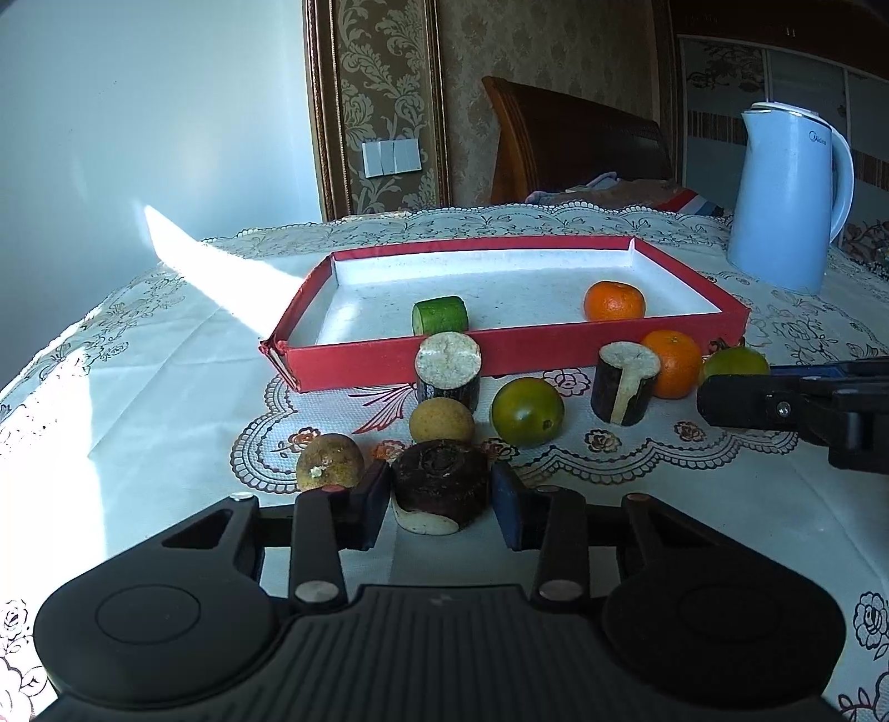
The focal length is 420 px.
For the orange @ x=614, y=301 versus the green tomato @ x=527, y=412 in the camera frame, the vertical direction is up.
To get to the spot where the orange @ x=614, y=301 is, the red tray @ x=389, y=364 should go, by the camera's axes, 5.7 inches to the right, 1.7 inches up and 1.3 inches forward.
Since the green tomato @ x=527, y=412 won't move, the red tray @ x=389, y=364 must go to the right in the image to meet it.
